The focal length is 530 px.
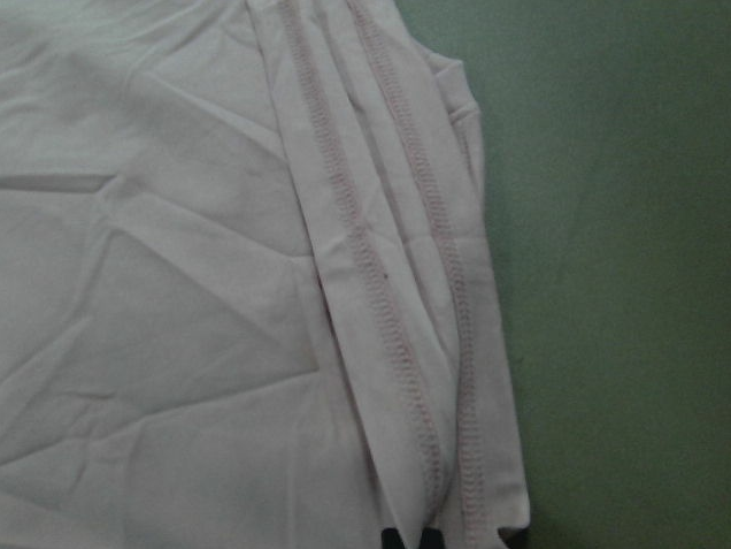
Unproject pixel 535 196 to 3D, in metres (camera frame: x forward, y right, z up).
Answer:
(0.187, 0.060, 0.028)

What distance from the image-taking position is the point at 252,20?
218 millimetres

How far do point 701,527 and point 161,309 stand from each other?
18.0 cm

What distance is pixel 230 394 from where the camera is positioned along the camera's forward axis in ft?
0.566

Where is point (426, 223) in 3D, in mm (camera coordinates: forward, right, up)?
(185, 21, 18)

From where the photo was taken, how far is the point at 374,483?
16.2 cm

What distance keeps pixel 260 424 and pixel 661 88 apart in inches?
7.40

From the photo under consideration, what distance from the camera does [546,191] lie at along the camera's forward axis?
0.615 feet

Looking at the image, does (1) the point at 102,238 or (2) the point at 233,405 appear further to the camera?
(1) the point at 102,238

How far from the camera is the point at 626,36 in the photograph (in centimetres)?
20.6

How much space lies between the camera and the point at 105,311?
18.4 cm

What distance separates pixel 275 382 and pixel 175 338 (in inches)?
1.49

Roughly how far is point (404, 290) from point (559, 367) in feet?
0.180

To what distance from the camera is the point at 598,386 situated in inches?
6.53

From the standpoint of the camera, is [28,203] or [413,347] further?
[28,203]

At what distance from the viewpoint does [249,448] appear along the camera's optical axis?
16.7 centimetres

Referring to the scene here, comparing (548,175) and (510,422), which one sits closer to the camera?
(510,422)

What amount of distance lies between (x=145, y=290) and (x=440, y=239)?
10.4 cm

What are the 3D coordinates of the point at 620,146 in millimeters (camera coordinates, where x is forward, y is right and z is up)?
(191, 92, 46)

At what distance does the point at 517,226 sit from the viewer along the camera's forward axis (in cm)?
18.4

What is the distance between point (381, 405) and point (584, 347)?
0.223 feet
